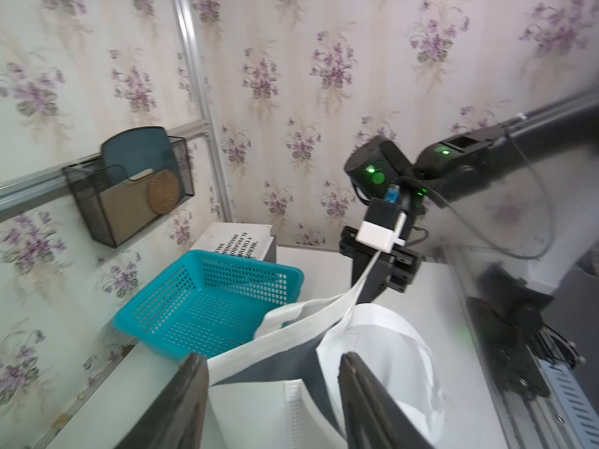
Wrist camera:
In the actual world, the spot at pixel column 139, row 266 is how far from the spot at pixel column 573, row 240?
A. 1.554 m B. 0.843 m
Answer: B
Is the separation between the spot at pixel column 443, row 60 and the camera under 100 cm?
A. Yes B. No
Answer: A
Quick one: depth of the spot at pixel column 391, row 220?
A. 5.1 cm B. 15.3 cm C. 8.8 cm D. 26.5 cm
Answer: D
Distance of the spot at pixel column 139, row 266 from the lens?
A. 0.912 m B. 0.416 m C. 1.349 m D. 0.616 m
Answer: D
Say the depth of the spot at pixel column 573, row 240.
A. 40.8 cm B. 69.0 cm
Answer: A
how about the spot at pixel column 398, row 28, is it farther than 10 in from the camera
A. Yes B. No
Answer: A
